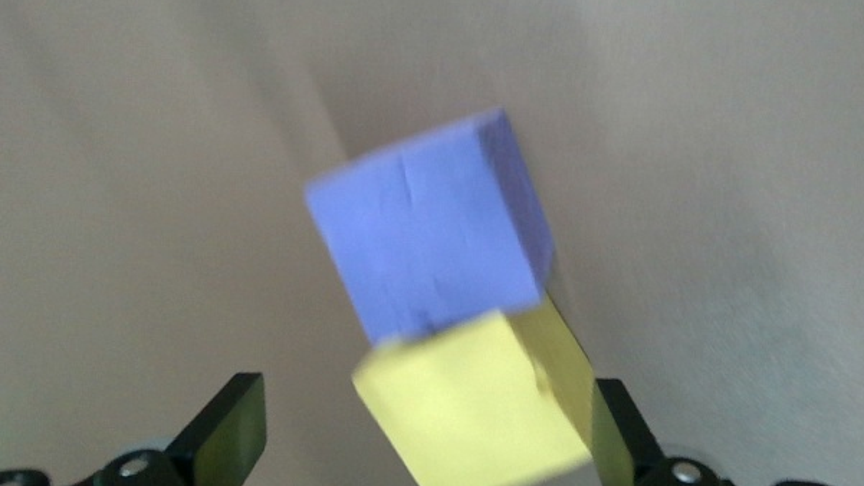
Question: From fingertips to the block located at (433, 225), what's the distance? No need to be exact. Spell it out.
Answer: Fifty-four millimetres.

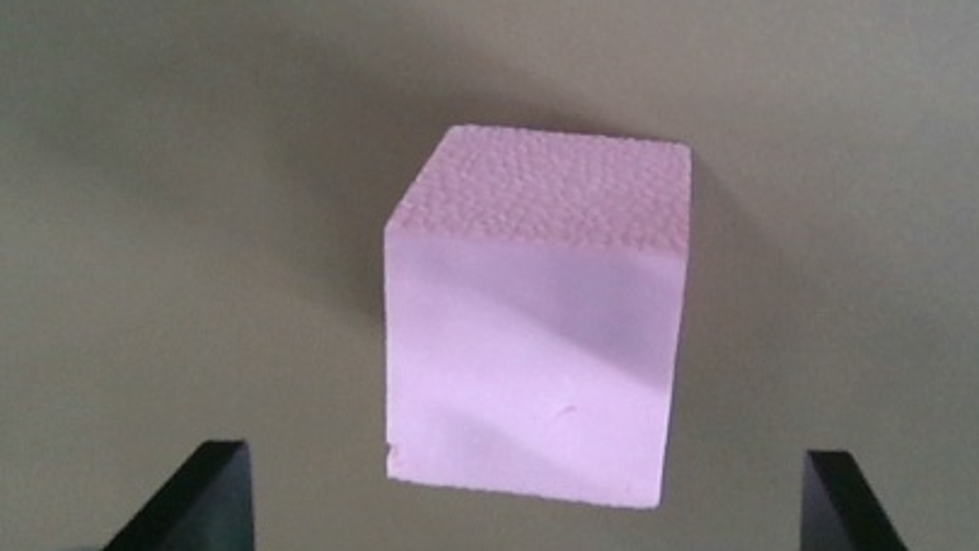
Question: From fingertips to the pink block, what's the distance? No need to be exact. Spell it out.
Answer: Forty-five millimetres.

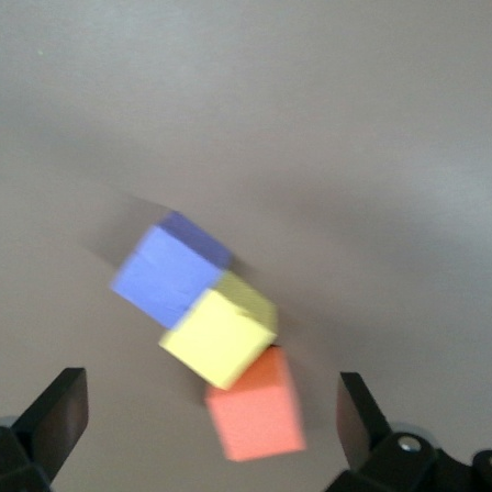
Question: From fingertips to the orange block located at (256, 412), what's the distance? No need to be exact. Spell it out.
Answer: One hundred ninety millimetres.

